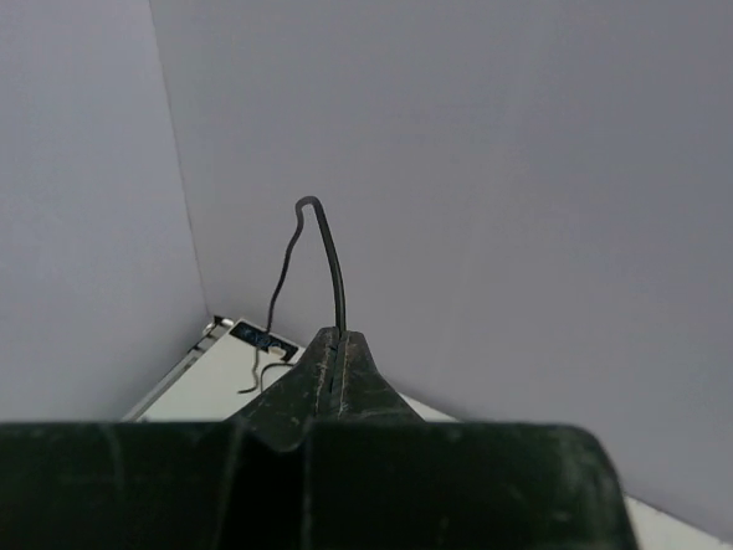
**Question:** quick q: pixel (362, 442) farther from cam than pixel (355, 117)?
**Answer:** No

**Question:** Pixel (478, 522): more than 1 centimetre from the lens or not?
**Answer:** Yes

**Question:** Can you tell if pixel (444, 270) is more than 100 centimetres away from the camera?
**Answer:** No

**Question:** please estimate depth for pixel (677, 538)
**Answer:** Its depth is about 57.5 centimetres.

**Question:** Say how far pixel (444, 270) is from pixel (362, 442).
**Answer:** That's roughly 51.9 centimetres.

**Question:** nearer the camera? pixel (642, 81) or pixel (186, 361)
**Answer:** Going with pixel (642, 81).

